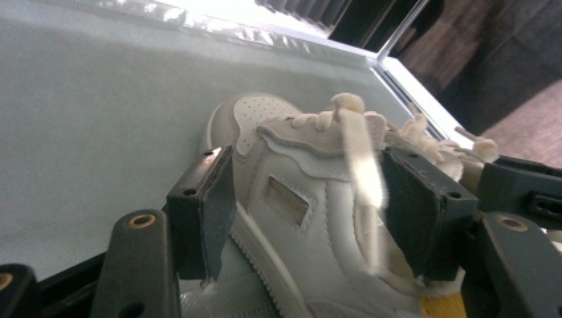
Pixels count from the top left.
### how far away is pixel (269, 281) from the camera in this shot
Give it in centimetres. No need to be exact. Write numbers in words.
eleven centimetres

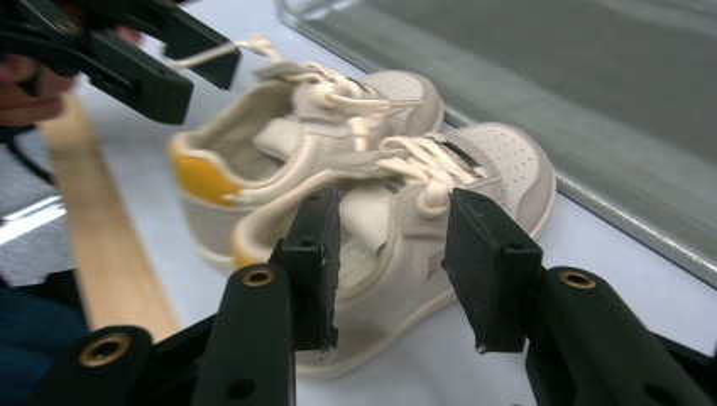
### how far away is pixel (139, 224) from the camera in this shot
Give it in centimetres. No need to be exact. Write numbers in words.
twenty-one centimetres

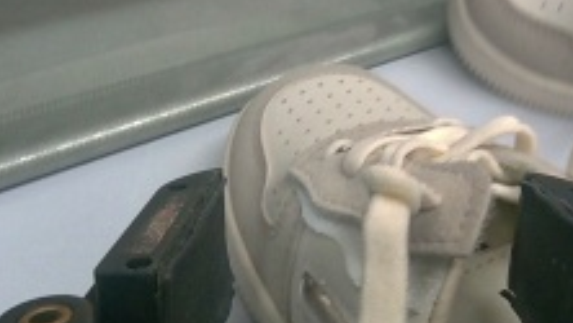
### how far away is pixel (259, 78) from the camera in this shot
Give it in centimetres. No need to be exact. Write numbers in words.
twenty-two centimetres

